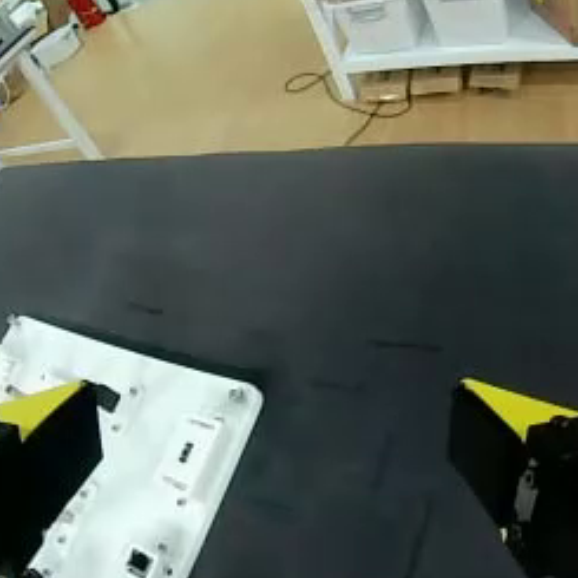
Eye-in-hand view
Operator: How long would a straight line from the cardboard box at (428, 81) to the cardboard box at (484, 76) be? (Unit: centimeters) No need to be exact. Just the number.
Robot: 19
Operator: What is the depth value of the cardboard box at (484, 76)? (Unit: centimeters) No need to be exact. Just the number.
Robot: 145
